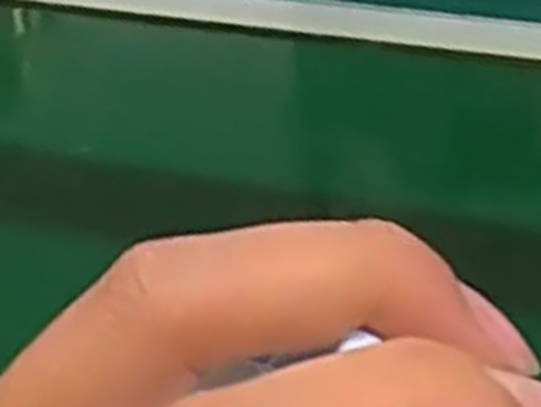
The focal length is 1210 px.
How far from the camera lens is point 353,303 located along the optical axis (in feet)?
0.497

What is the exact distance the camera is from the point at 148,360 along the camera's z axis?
147 mm

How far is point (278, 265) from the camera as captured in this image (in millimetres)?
151

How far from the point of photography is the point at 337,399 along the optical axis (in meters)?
0.131

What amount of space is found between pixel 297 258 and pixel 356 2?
77.6 cm

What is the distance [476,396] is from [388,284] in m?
0.023

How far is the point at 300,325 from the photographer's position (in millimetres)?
150

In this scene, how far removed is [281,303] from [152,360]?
0.69 inches

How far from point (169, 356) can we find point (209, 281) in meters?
0.010

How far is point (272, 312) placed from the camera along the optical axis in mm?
150

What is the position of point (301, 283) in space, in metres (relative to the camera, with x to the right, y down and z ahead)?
(0.004, 0.010, 0.151)

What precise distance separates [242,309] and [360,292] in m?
0.015

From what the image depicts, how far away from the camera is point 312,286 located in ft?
0.495

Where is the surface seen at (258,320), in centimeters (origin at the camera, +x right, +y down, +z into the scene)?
(-0.2, 1.4, 14.9)

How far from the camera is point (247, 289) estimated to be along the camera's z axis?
0.149 m

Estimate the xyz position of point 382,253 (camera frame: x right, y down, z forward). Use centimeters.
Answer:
(1.4, 0.6, 15.4)

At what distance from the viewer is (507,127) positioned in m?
1.283
